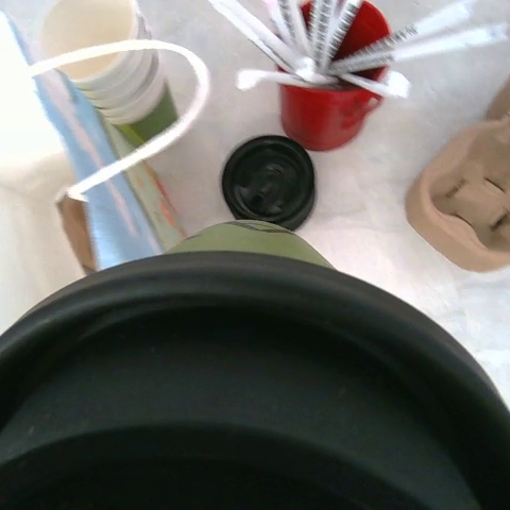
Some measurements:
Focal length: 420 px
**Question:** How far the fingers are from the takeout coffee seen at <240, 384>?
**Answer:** 4.8 cm.

